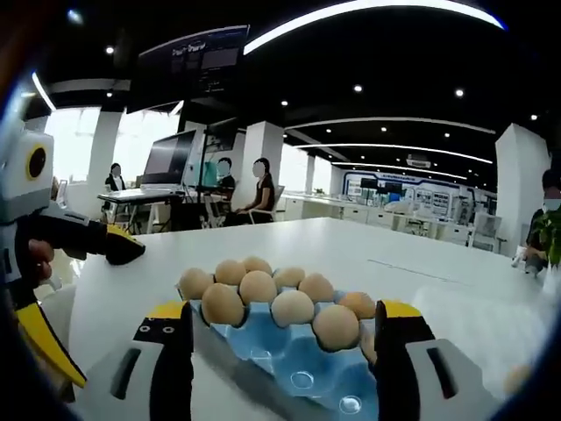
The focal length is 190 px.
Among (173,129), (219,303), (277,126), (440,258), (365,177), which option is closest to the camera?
(219,303)

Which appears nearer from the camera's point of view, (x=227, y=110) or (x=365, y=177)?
(x=227, y=110)

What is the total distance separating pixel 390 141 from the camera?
14.670 feet

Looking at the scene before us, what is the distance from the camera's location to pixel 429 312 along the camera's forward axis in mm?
193

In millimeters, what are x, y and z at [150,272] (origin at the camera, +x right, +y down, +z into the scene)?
(-231, 95, 250)

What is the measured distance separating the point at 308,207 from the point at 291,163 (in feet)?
9.96

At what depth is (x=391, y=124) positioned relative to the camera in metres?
3.50

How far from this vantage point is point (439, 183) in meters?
4.58

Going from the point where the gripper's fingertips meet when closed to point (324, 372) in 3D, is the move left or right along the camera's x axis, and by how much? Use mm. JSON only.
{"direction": "right", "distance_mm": 19}

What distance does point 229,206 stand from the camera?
2.56m

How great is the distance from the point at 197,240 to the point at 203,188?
141.7 cm

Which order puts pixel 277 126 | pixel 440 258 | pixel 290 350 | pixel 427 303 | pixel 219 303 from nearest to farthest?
pixel 290 350 → pixel 219 303 → pixel 427 303 → pixel 440 258 → pixel 277 126

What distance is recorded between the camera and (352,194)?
5894 mm

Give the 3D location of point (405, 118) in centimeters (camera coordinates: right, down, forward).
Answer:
(255.5, -207.7, 286.1)

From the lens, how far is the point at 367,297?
0.16 meters

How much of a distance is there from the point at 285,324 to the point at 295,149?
622.0 cm

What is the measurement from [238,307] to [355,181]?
20.771ft

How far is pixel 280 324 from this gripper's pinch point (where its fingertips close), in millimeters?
45

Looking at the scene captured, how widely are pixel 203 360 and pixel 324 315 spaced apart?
11.7cm

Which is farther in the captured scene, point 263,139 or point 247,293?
point 263,139

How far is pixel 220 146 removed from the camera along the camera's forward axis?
169.0cm

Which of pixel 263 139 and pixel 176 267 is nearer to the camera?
pixel 176 267

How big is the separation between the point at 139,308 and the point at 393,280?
17.16 inches

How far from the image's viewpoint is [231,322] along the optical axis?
140mm

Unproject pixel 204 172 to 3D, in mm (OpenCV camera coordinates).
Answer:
(-794, -456, 1706)

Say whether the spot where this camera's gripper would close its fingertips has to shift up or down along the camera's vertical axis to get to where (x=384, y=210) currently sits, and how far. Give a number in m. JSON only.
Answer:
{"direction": "up", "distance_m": 0.155}

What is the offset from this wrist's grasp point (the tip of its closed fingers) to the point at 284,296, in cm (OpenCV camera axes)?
(-1.1, 1.7, 3.4)
